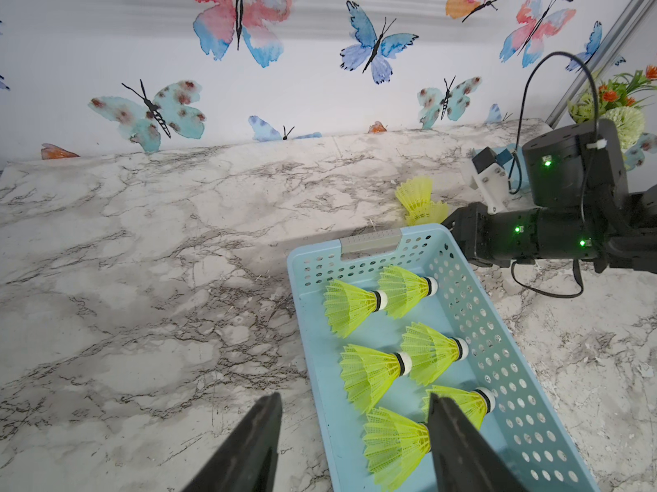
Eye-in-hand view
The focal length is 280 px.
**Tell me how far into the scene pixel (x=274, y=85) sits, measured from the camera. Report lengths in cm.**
Approx. 48.0 cm

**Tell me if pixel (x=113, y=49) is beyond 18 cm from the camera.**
Yes

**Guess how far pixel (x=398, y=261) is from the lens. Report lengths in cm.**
Approx. 37.6 cm

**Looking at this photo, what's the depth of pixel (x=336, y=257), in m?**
Approx. 0.334 m

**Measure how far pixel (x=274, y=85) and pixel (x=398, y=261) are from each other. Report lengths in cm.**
Approx. 34.7 cm

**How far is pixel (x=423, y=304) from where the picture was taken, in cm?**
Approx. 37.3 cm

